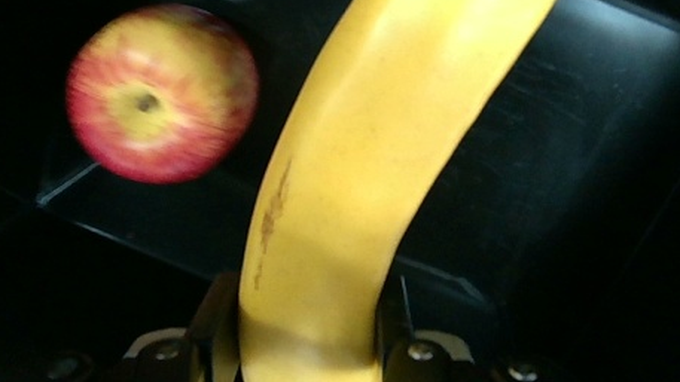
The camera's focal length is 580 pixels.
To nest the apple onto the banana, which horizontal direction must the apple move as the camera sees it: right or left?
right

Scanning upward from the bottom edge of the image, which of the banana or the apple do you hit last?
the banana

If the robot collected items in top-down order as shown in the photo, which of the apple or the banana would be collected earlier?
the banana

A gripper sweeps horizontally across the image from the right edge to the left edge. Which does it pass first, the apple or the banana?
the banana

